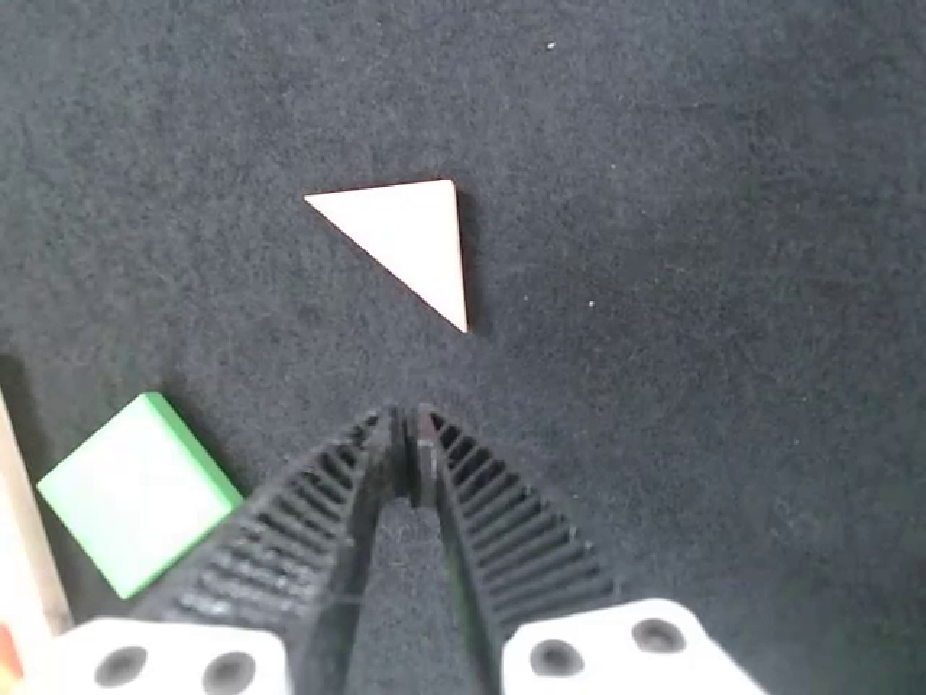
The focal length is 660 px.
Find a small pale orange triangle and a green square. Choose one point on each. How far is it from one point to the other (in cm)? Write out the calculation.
Small pale orange triangle: at (407, 239), depth ≈ 16.2 cm
Green square: at (138, 494), depth ≈ 15.8 cm
Gap in the image plane ≈ 8.9 cm
Depth gap = 16.2 − 15.8 = 0.4 cm
Straight-line distance = √(gap in the image plane² + depth gap²) = √(8.9² + 0.4²) = 8.9 cm
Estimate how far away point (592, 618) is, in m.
0.079
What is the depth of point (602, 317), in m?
0.159
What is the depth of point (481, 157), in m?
0.162
